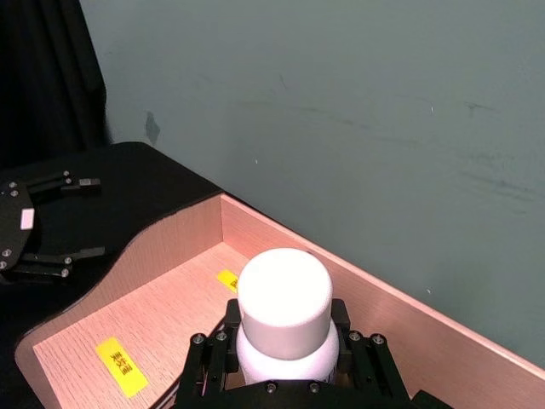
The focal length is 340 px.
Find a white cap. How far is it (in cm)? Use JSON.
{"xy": [284, 290], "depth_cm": 12.1}
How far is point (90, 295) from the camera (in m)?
0.249
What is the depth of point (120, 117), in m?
0.838
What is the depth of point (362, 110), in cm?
35.8
